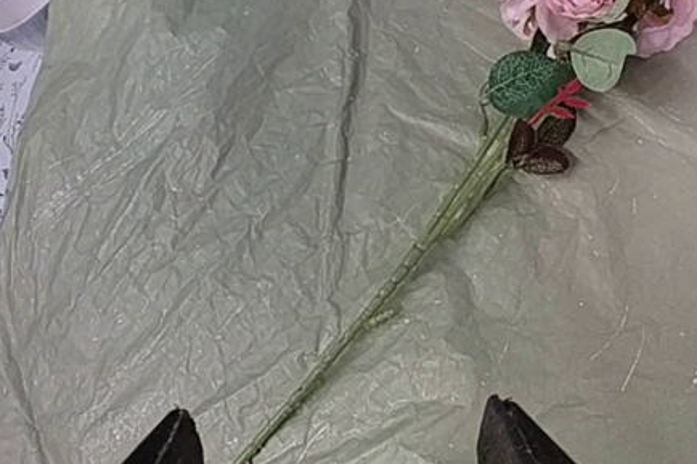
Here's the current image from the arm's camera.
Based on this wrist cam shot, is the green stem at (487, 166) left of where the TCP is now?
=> no
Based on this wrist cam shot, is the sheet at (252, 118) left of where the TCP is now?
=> yes
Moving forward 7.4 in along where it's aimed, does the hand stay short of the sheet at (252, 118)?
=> yes
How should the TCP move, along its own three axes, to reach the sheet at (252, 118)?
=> 0.050 m to the left, 0.032 m down, 0.244 m forward
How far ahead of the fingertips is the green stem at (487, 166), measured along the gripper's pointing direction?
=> 0.168 m
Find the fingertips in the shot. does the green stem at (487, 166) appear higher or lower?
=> higher
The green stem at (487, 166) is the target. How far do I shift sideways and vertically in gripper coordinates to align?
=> 0.072 m to the right, 0.027 m down
